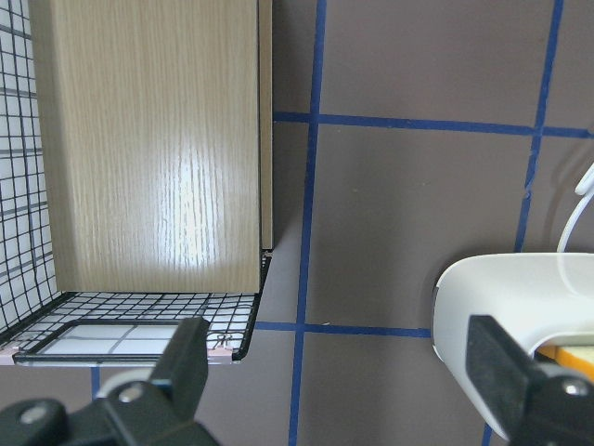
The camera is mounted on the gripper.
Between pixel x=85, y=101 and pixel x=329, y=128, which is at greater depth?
pixel x=329, y=128
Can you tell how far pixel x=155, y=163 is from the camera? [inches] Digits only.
14.9
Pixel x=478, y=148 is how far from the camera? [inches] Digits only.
18.6
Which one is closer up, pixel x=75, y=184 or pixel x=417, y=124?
pixel x=75, y=184
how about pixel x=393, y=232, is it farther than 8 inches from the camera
yes
